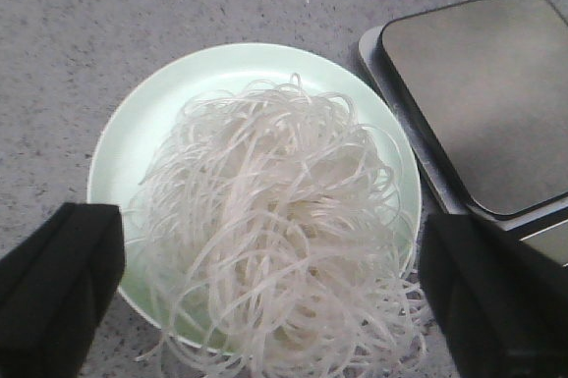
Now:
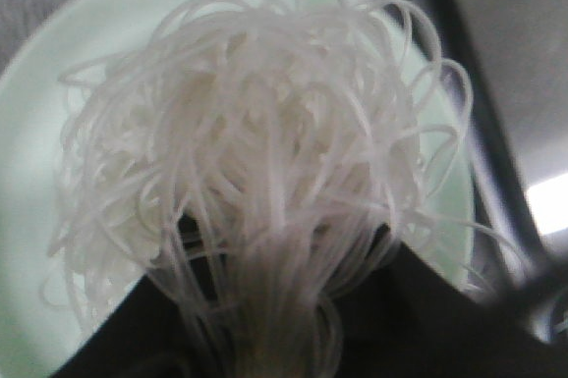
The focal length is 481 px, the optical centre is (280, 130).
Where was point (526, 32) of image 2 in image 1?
[436, 82]
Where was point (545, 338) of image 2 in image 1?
hidden
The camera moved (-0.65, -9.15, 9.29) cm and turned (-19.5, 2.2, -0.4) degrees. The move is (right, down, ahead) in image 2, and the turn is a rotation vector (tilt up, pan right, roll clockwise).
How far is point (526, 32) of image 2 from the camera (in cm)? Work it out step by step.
In image 1: (436, 82)
Lens distortion: small
With the camera's turn undone = (436, 82) rotated by (19.5, -2.2, 0.4) degrees = (431, -93)
Shift in y = -93 − 32 = -125 px
Pixels from centre = -93 − 130 = -223 px
Depth = (focal length × move down − pixels from centre × move ahead) ÷ shift = (481 × (-9.15) − (-223) × 9.29) ÷ (-125) = (-4401.15 − (-2071.67)) ÷ (-125) = -2329.48 ÷ (-125) = 18.6 cm
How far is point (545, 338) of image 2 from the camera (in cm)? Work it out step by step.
In image 1: hidden, so can't triangulate
Depth ≈ 18.6 cm
